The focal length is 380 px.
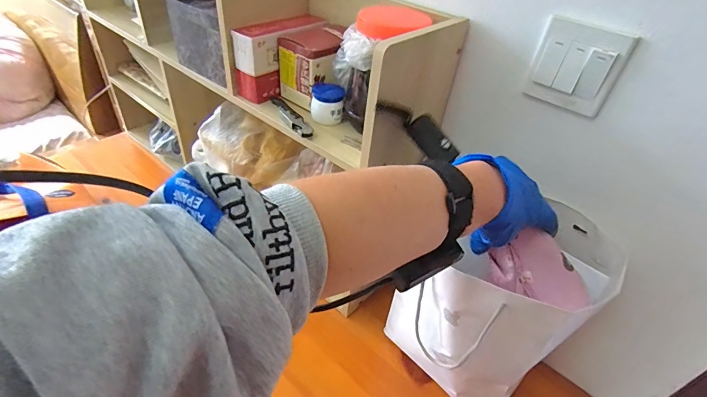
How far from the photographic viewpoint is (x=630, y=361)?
1.683ft

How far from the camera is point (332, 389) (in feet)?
1.861

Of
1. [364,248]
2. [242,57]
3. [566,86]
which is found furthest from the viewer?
[242,57]

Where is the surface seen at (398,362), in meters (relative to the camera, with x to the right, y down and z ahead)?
(0.071, 0.262, 0.603)

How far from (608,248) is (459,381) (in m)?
0.247

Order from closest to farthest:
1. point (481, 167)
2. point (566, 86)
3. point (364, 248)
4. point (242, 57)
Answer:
point (364, 248)
point (481, 167)
point (566, 86)
point (242, 57)

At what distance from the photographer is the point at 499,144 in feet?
1.652

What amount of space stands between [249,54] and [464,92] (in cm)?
29.6

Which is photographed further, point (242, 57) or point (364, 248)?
point (242, 57)

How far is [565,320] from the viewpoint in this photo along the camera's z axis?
14.81 inches

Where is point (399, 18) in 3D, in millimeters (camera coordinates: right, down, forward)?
(53, -210, 441)

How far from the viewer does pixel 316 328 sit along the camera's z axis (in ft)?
2.017

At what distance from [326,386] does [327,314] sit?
10.8 centimetres

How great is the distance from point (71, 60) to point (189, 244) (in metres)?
1.677

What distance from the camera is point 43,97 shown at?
139.4 cm

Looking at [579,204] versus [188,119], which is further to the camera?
[188,119]

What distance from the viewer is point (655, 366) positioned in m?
0.487

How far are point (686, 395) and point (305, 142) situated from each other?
56.8cm

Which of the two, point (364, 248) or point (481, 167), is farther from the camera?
point (481, 167)

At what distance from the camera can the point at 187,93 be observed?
74.3 cm

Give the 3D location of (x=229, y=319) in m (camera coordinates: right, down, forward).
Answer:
(-0.050, 0.048, 0.151)

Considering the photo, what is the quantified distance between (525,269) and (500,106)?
208mm

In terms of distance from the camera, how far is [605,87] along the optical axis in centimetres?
39.7
